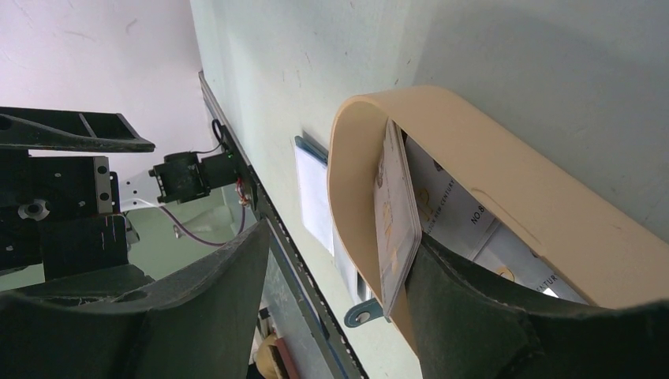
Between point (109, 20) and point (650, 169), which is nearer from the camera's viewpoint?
point (650, 169)

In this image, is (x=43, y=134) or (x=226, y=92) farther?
(x=226, y=92)

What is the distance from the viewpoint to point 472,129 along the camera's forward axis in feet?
0.40

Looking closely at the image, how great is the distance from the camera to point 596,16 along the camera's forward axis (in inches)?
3.80

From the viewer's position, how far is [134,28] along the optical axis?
2.281ft

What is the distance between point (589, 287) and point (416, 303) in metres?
0.06

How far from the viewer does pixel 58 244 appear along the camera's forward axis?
0.23m

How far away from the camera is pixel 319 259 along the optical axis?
398 mm

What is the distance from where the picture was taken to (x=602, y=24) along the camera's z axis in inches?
3.78

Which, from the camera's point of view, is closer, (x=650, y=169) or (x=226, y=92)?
(x=650, y=169)

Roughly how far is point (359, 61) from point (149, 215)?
3.414ft

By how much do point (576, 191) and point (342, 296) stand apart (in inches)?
11.48

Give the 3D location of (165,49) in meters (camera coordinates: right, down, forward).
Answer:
(-0.383, -0.312, 0.750)

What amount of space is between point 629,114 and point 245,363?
0.14m

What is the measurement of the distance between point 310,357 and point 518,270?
1.851ft

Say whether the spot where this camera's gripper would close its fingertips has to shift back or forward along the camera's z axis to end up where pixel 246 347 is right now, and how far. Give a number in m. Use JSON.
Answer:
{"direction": "back", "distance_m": 0.038}

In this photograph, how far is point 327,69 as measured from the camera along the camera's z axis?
0.25m

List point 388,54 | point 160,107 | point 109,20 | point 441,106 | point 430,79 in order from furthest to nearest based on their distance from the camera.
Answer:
point 160,107
point 109,20
point 388,54
point 430,79
point 441,106

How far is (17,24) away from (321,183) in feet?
2.30

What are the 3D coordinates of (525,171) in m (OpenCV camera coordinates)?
(0.059, -0.006, 0.106)

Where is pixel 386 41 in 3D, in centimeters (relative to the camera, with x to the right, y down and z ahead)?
(2.6, -7.9, 18.1)

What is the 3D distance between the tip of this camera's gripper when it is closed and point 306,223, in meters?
0.21

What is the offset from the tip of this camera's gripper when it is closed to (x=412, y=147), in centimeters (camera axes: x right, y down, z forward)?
(3.6, -3.6, 0.6)

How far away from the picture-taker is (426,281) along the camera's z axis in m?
0.11

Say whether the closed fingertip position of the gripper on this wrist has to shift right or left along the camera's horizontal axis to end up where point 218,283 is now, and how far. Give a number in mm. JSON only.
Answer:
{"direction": "left", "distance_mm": 28}

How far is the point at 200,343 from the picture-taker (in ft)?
0.24

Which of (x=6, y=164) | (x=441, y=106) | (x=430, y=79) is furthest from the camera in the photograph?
(x=6, y=164)
